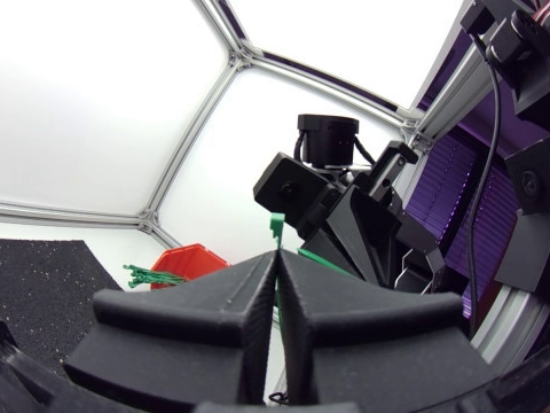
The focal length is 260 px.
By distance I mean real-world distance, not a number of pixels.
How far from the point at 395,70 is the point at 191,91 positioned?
0.668 meters

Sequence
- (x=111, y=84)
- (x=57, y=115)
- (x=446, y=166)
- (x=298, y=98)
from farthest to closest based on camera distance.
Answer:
(x=446, y=166), (x=298, y=98), (x=111, y=84), (x=57, y=115)

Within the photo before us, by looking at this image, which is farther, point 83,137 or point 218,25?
point 218,25

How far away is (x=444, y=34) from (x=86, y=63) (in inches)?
30.98

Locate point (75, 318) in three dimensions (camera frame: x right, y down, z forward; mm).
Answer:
(-352, 206, 328)

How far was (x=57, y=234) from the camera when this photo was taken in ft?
1.644

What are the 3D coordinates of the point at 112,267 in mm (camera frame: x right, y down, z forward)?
(-417, 166, 566)

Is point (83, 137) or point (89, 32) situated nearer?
point (89, 32)

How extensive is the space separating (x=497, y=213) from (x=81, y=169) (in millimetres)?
3220

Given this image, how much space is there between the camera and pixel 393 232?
0.560 feet

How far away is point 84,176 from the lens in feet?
1.969

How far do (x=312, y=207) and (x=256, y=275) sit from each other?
0.136 meters

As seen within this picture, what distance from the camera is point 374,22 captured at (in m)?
0.427

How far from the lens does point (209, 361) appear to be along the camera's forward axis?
0.122ft

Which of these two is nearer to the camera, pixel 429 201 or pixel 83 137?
pixel 83 137

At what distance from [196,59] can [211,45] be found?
8.1cm

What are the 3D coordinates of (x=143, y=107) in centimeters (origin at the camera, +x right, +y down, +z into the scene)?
(-40.1, -29.5, 67.7)

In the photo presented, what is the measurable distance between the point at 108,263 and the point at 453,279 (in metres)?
1.985

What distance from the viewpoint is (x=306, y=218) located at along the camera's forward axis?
0.201 meters

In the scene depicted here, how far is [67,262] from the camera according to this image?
436 mm

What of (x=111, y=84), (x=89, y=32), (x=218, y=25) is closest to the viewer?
(x=89, y=32)

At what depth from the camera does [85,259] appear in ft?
1.622

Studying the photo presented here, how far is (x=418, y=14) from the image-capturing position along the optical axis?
1.089 ft
